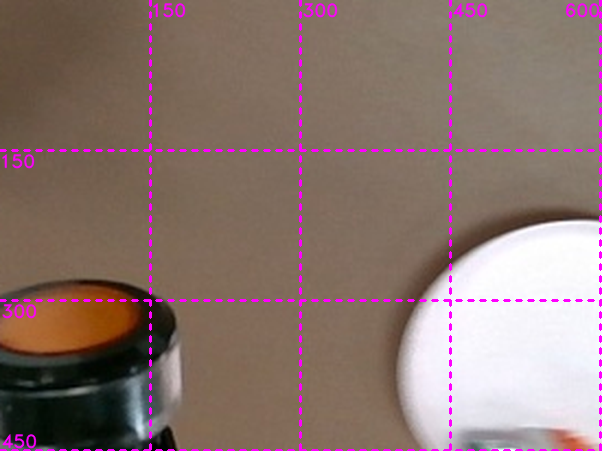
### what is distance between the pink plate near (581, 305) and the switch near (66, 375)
Approx. 47 centimetres

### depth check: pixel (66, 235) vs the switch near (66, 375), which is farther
Pixel (66, 235)

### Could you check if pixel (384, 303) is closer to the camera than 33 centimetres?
Nope

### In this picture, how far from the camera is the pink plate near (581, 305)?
Approx. 54 centimetres

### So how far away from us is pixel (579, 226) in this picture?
Approx. 53 centimetres

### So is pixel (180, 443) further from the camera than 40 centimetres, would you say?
Yep

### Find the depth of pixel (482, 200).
Approx. 53 centimetres

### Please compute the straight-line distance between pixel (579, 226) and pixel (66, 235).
Approx. 30 centimetres

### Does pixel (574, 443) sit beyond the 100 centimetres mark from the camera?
Nope

